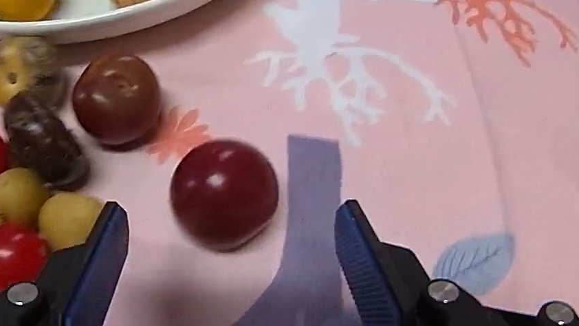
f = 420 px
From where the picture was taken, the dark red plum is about 5.4 in away.
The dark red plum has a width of 1.5 in.
